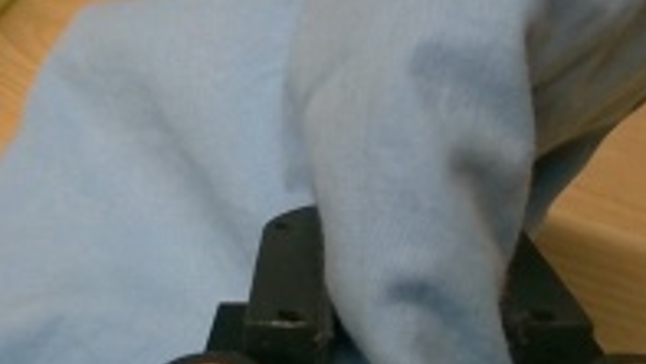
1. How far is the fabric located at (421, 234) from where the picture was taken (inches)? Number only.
2.9
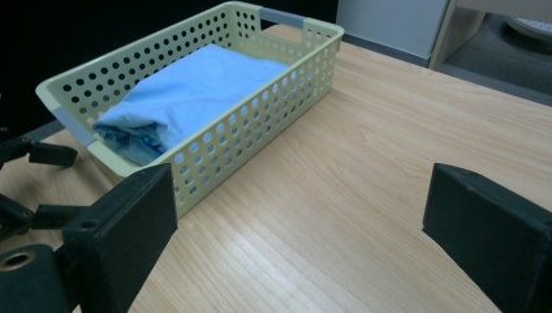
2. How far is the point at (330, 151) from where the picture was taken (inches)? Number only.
12.4
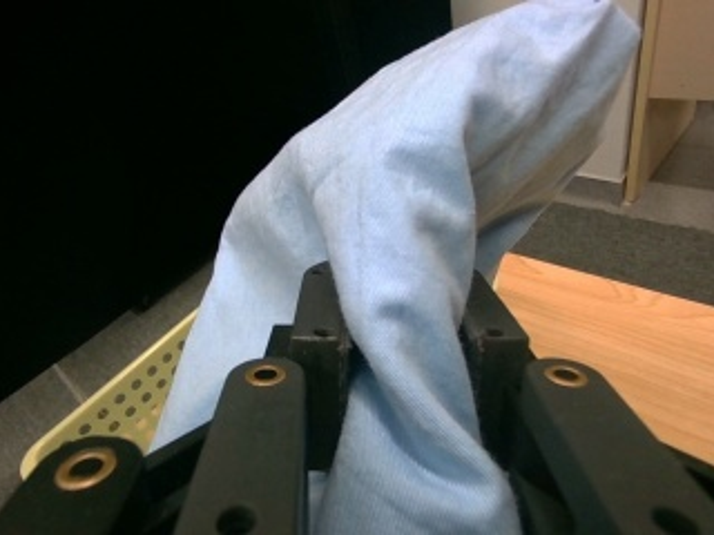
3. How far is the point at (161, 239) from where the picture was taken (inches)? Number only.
57.3
